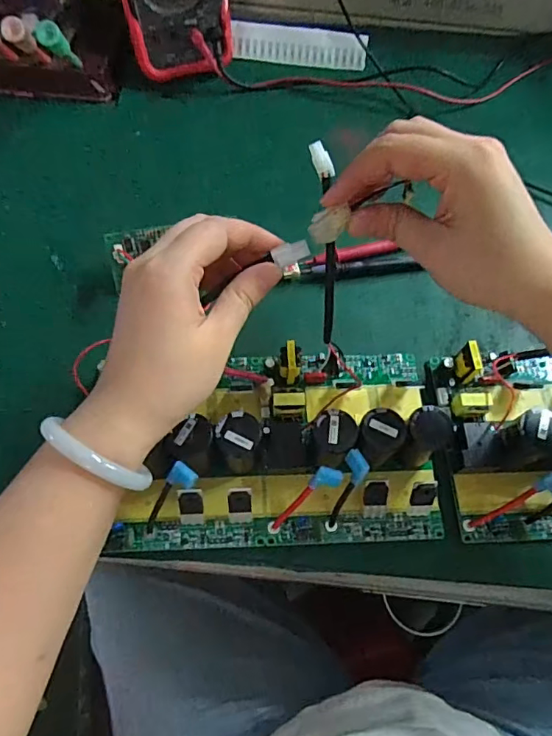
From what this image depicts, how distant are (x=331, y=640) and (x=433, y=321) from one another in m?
0.355

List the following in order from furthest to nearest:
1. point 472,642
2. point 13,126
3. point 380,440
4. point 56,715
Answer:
point 56,715 → point 472,642 → point 13,126 → point 380,440

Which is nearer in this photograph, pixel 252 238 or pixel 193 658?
pixel 252 238

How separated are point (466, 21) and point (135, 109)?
1.160ft

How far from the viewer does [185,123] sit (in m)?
0.500

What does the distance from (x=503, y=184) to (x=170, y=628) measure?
1.604 ft

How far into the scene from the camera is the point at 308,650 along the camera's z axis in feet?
1.695

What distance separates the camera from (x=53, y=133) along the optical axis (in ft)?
1.588

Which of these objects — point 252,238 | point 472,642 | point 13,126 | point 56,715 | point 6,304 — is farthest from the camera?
point 56,715

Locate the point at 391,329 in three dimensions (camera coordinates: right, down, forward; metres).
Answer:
(0.095, -0.032, 0.411)

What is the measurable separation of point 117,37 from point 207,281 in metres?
0.359

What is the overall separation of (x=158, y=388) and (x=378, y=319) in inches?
8.93

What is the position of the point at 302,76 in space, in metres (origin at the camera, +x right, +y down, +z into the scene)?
(0.029, -0.312, 0.539)

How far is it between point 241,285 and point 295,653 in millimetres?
410

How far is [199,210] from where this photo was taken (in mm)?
467

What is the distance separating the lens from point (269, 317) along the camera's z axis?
428 millimetres

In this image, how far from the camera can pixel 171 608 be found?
518 millimetres

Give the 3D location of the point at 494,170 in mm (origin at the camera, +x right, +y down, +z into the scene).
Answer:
(104, -94, 240)

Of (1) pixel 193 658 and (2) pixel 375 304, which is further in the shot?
(1) pixel 193 658

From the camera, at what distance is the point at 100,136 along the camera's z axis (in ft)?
1.606

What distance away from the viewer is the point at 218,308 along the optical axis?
10.75 inches

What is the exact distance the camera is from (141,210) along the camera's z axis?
0.461m

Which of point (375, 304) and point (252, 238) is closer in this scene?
point (252, 238)
